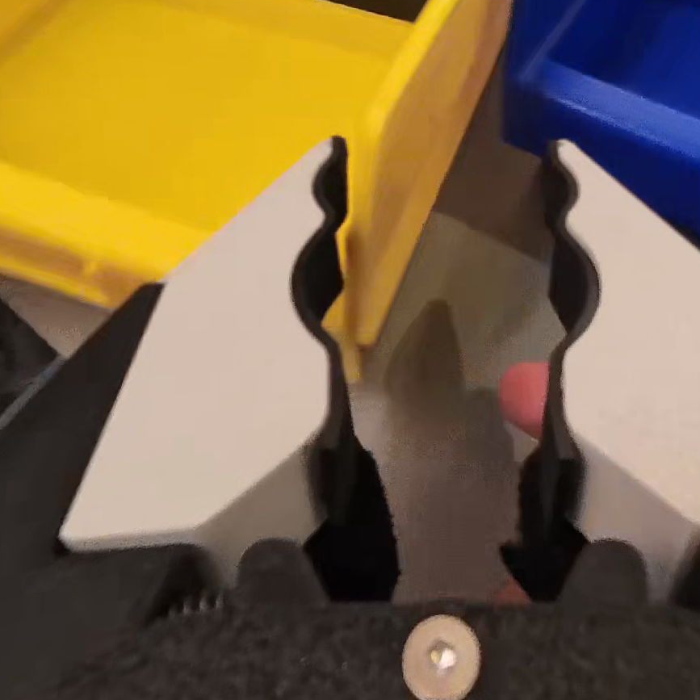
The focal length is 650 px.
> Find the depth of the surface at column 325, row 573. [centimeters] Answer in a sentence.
Along the camera's viewing axis, the surface at column 325, row 573 is 17.0 cm out.
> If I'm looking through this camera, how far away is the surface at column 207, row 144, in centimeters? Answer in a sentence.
The surface at column 207, row 144 sits 23.0 cm from the camera.
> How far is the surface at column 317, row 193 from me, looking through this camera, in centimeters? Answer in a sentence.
The surface at column 317, row 193 appears at a camera distance of 11.3 cm.
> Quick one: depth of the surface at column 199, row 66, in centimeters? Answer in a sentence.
The distance between the lens and the surface at column 199, row 66 is 24.4 cm.
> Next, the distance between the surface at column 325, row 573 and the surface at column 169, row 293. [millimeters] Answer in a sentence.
In the real scene, the surface at column 325, row 573 and the surface at column 169, row 293 are separated by 96 mm, point to point.
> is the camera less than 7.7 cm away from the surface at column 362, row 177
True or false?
False
